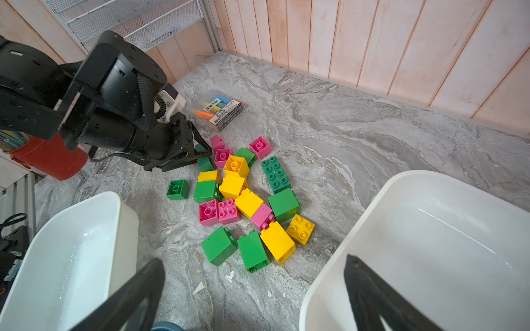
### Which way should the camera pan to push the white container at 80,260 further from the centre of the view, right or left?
Right

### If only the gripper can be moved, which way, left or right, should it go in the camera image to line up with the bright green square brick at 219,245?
Left

